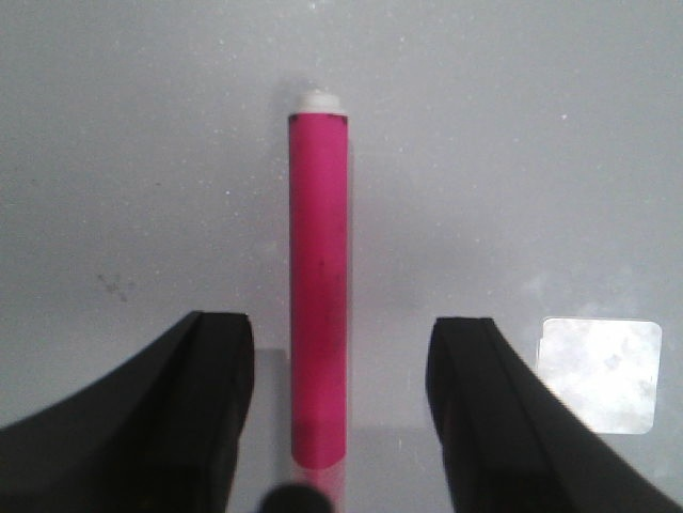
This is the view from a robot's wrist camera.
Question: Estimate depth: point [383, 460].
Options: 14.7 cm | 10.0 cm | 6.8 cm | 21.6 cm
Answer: 14.7 cm

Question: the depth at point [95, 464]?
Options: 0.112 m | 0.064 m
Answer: 0.064 m

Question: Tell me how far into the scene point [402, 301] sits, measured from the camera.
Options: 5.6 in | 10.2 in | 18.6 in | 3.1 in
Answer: 5.6 in

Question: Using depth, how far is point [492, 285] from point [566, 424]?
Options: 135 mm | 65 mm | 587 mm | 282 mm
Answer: 65 mm

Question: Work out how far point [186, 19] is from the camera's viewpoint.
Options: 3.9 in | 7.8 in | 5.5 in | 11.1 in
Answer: 5.5 in

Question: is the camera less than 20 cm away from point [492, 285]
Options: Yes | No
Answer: Yes

